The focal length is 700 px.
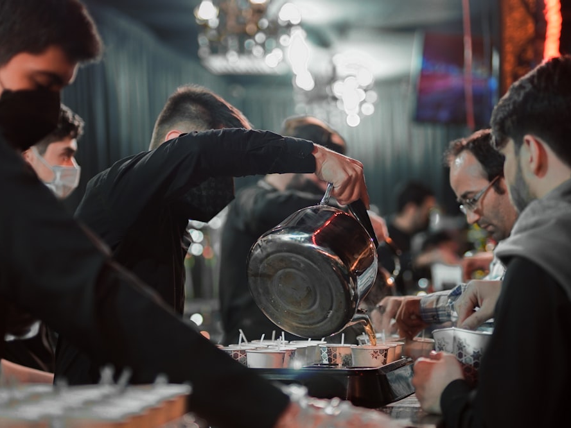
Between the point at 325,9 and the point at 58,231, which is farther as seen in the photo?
the point at 325,9

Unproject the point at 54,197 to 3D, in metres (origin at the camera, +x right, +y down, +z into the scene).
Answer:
(-0.37, -0.03, 1.14)

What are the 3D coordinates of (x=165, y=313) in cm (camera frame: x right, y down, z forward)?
(-19, 16, 114)

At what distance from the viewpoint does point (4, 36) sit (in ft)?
4.03

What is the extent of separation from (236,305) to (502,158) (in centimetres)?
141

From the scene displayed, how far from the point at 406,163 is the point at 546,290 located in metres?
12.0

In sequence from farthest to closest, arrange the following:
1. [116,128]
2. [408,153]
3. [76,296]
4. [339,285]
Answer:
1. [408,153]
2. [116,128]
3. [339,285]
4. [76,296]

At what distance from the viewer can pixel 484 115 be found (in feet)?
23.1

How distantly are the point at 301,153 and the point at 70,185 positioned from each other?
1.71m

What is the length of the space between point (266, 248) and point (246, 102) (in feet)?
37.5

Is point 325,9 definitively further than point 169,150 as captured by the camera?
Yes

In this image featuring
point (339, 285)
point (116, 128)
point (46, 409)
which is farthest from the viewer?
point (116, 128)

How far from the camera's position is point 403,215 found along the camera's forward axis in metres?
7.02

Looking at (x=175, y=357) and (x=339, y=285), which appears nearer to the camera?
(x=175, y=357)

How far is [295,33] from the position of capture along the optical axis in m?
7.35

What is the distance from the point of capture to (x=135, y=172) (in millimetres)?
1810

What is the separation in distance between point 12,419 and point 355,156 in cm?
1247

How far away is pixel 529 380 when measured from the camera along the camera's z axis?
47.2 inches

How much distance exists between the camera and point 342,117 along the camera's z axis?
37.2 ft

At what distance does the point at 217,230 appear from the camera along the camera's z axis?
8918 mm

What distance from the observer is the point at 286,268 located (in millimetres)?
1783

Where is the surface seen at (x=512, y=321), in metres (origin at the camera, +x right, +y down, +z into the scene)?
(0.40, 0.19, 1.24)

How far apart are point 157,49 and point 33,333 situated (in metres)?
7.55
